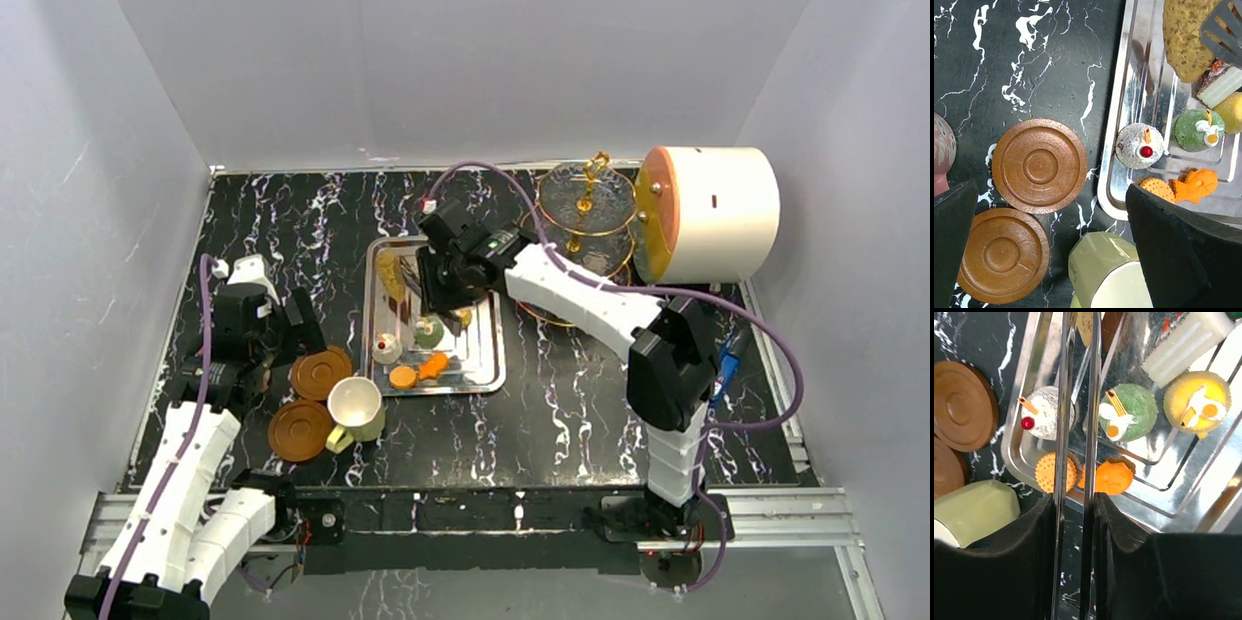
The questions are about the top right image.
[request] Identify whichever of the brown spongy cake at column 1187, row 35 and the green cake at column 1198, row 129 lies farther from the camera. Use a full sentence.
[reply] Of the brown spongy cake at column 1187, row 35 and the green cake at column 1198, row 129, the one farther from the camera is the green cake.
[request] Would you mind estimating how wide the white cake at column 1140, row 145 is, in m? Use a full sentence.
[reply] A gripper closing on the white cake at column 1140, row 145 needs an opening of about 0.054 m.
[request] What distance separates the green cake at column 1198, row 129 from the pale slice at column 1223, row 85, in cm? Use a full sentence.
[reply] The vector from the green cake at column 1198, row 129 to the pale slice at column 1223, row 85 has a length of 7.2 cm.
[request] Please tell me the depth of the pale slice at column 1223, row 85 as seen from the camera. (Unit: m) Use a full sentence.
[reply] In camera coordinates, the pale slice at column 1223, row 85 has a depth of 0.309 m.
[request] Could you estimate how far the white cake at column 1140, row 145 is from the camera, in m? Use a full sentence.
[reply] The white cake at column 1140, row 145 lies at roughly 0.281 m from the camera.
